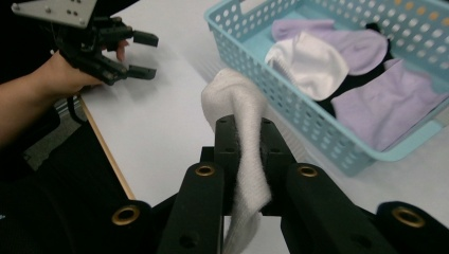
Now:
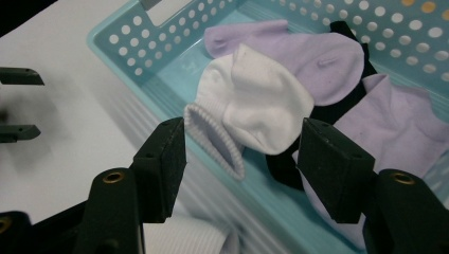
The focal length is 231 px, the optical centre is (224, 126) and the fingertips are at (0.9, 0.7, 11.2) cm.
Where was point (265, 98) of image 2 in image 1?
[315, 67]
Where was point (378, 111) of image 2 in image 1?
[392, 83]
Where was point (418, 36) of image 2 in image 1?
[426, 36]
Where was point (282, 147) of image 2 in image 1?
[324, 96]
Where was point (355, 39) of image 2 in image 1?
[382, 35]
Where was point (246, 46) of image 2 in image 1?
[305, 32]
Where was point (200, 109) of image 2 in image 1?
[280, 61]
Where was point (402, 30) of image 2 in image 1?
[416, 31]
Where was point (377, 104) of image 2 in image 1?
[392, 78]
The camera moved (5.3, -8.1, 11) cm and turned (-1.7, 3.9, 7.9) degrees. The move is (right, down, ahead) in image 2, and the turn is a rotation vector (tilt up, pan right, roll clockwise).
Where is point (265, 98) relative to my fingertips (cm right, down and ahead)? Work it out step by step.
In image 1: (315, 67)
Lens distortion: small
With the camera's turn undone = (315, 67) rotated by (1.7, -3.9, -7.9) degrees = (289, 50)
Disparity in y = 50 - 98 = -48 px
Pixels from centre = 50 - 126 = -76 px
Depth = (focal length · move down - pixels from centre · move ahead) / disparity = (231 · (-8.1) - (-76) · 11) / (-48) = (-1871.1 - (-836)) / (-48) = -1035.1 / (-48) = 21.6 cm
Right of the camera = (x - centre x) · depth / focal length = (265 - 224) · 21.6 / 231 = 3.8 cm
Down from the camera = (y - centre y) · depth / focal length = (98 - 126) · 21.6 / 231 = -2.6 cm
Offset = (right, down, depth) - fingertips = (3.8, -2.6, 21.6) - (0.9, 0.7, 11.2) = (2.9, -3.3, 10.4) cm
If I closed now, would that point be between the fingertips? no
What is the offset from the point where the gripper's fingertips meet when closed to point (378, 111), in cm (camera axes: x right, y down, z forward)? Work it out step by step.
In image 1: (392, 83)
Lens distortion: small
With the camera's turn undone = (392, 83) rotated by (1.7, -3.9, -7.9) degrees = (363, 57)
Disparity in y = 57 - 111 = -54 px
Pixels from centre = 57 - 126 = -69 px
Depth = (focal length · move down - pixels from centre · move ahead) / disparity = (231 · (-8.1) - (-69) · 11) / (-54) = (-1871.1 - (-759)) / (-54) = -1112.1 / (-54) = 20.6 cm
Right of the camera ≈ 13.9 cm
Down from the camera ≈ -1.4 cm
Offset = (right, down, depth) - fingertips = (13.9, -1.4, 20.6) - (0.9, 0.7, 11.2) = (13.0, -2.1, 9.4) cm
If I closed now, would that point be between the fingertips? no
